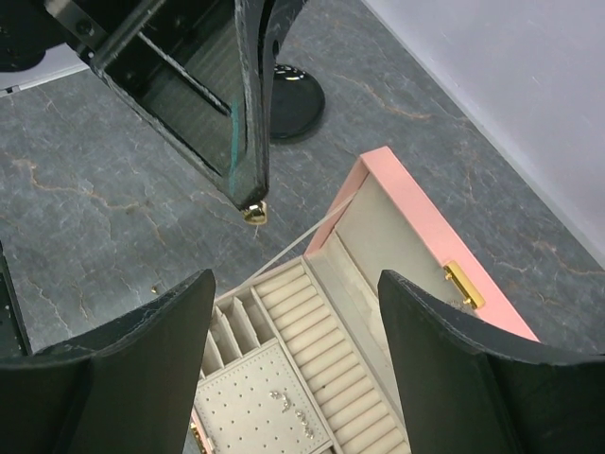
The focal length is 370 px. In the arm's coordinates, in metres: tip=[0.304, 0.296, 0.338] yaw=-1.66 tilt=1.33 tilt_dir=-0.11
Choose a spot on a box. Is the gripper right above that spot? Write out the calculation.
Box: at (297, 377)
Spot straight below the gripper: (278, 357)
Error right in the picture ≈ 0.019 m
Error up in the picture ≈ -0.018 m
Picture right, in the arm's axes = (cos(yaw), sin(yaw)) = (cos(-1.66), sin(-1.66)) = (-0.089, -0.996)
Picture up, in the arm's axes = (-sin(yaw), cos(yaw)) = (0.996, -0.089)
Move = error right × picture right + error up × picture up = 0.019 × (-0.089, -0.996) + (-0.018) × (0.996, -0.089) = (-0.020, -0.017) m
Target = tip + move = (0.304, 0.296) + (-0.020, -0.017) = (0.284, 0.279) m
Distance to move = √((-0.020)² + (-0.017)²) = 0.026 m
Lined up (within 0.02 m)? 0.026 ≥ 0.02, so no
